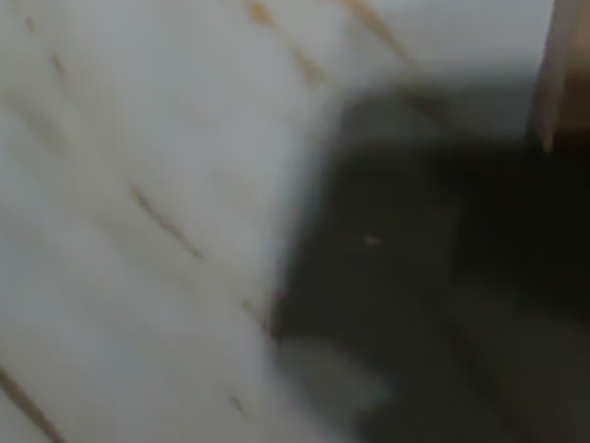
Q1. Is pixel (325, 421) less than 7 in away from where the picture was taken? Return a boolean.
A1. false

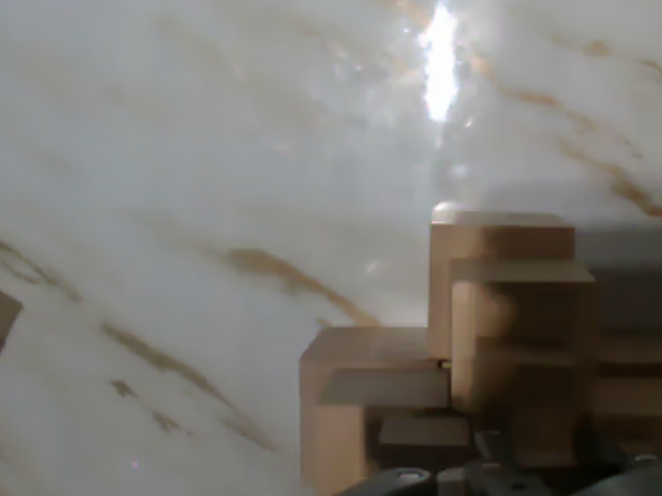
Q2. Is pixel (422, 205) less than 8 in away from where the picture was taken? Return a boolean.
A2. false

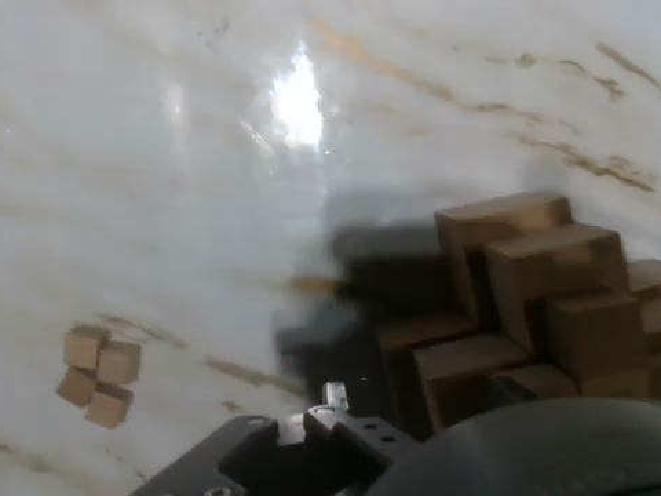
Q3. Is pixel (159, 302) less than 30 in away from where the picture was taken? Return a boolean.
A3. true

